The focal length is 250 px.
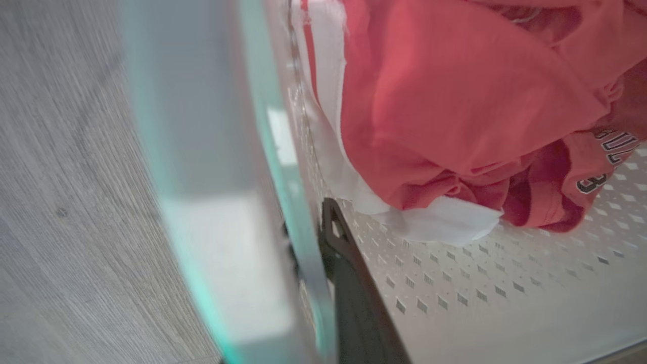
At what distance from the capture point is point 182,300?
27.6 cm

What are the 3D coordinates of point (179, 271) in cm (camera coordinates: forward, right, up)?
(26.0, -15.2, -10.2)

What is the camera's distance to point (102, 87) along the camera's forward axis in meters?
0.186

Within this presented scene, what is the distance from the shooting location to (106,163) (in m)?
0.209

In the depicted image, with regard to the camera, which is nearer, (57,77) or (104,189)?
(57,77)

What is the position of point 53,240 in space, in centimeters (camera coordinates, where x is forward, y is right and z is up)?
(22.9, -26.3, -6.5)

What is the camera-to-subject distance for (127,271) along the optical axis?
0.253 metres

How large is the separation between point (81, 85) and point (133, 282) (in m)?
0.201

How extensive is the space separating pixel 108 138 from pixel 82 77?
0.049 meters

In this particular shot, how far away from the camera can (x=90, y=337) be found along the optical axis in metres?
0.283

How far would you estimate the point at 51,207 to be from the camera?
0.216 m

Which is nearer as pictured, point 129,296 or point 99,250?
point 99,250

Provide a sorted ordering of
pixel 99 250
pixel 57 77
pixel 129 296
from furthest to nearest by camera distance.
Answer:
1. pixel 129 296
2. pixel 99 250
3. pixel 57 77

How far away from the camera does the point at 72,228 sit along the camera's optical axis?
22.7cm

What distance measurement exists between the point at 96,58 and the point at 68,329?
1.038 ft

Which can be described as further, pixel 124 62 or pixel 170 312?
pixel 170 312

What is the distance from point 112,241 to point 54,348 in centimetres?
20.3

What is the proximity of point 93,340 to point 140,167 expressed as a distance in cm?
25.2

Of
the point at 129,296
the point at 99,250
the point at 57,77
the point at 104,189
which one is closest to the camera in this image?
the point at 57,77

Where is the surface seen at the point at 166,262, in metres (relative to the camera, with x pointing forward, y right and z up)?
(0.255, -0.162, -0.091)

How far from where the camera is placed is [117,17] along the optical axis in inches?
6.68

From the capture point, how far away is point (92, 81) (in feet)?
0.603

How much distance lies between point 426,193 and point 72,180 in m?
0.293
